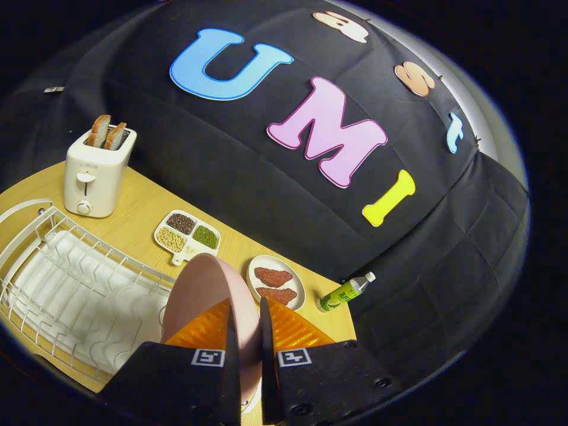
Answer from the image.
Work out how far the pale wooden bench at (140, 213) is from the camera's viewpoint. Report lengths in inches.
14.5
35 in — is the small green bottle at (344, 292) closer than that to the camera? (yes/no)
yes
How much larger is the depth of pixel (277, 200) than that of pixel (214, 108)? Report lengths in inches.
7.7
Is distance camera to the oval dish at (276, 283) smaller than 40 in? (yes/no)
yes
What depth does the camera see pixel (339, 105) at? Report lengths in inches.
19.1
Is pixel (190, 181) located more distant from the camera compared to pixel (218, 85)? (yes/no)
yes
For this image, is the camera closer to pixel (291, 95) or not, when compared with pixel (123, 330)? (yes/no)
no
